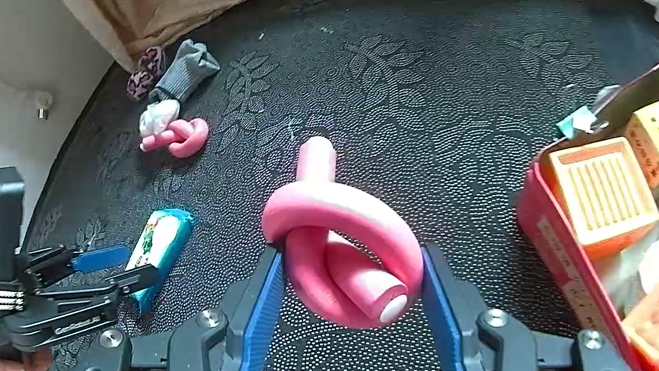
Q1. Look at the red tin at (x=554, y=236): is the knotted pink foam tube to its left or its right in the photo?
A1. left

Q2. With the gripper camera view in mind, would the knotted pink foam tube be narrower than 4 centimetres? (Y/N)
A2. N

